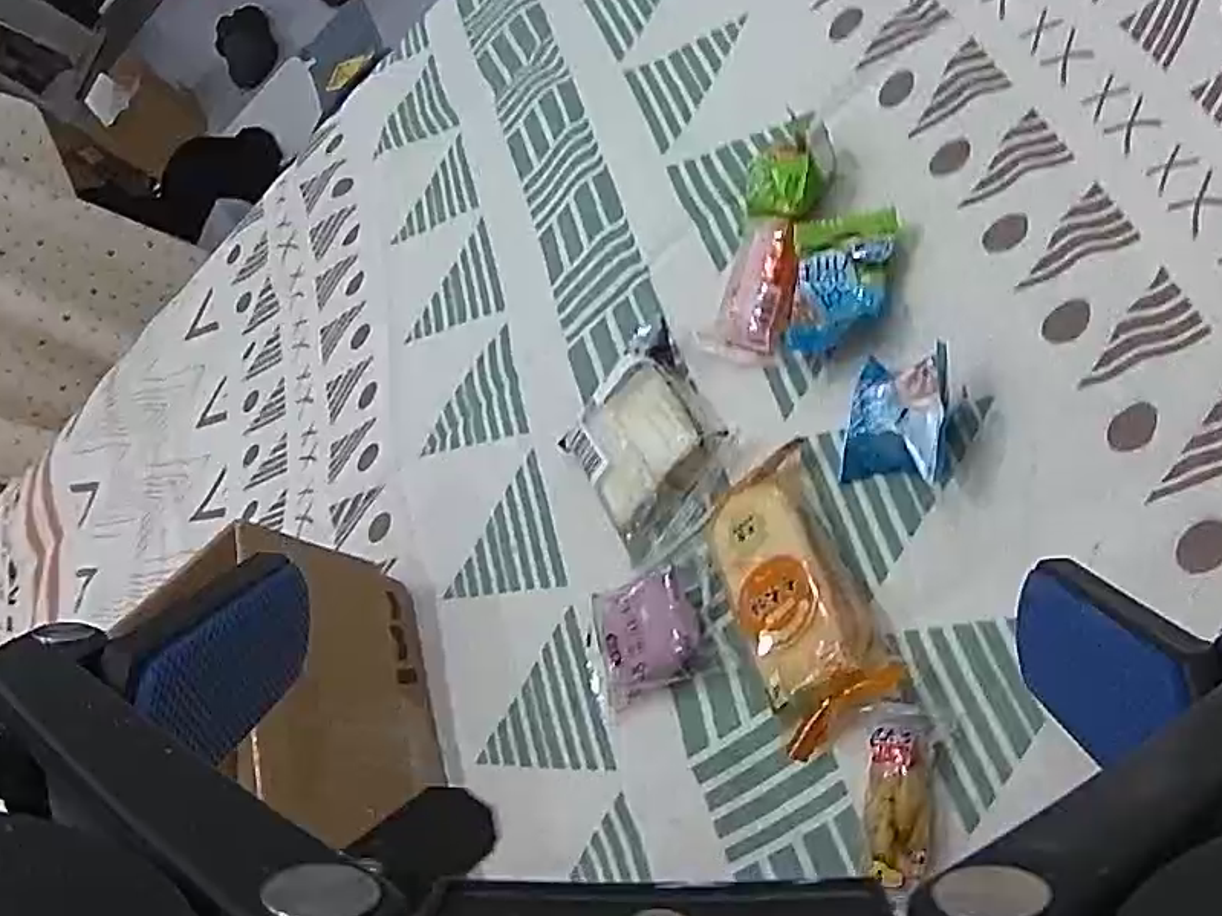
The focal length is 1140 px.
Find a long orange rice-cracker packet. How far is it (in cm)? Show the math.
Pixel: (809, 632)
Endpoints: (739, 628), (851, 576)
Size in pixels = sqrt((851 - 739)^2 + (628 - 576)^2) = 123 px
Physical size: about 4.0 cm
Distance from the camera = focal length * physical size / size in pixels = 1140 * 4.0 / 123 = 37.1 cm
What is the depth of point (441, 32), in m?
0.719
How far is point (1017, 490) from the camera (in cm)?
34.1
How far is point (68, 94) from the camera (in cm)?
293.5
